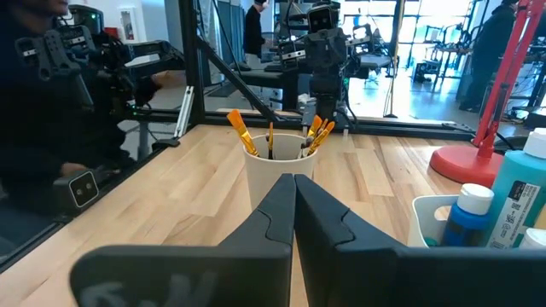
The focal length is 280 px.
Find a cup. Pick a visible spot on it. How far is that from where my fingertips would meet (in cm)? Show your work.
Where the fingertips would meet: pixel (297, 201), depth ≈ 10.9 cm
Cup: pixel (266, 170), depth ≈ 29.1 cm
Forward = object depth - fingertip depth = 29.1 - 10.9 = 18.2 cm
Right of the fingertips ≈ -1.5 cm
Down from the fingertips ≈ -0.2 cm
Straight-line distance = sqrt(forward^2 + right^2 + down^2) = sqrt(18.2^2 + (-1.5)^2 + (-0.2)^2) = 18.3 cm
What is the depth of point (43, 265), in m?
0.310
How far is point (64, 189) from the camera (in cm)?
37.6
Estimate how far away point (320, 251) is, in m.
0.068
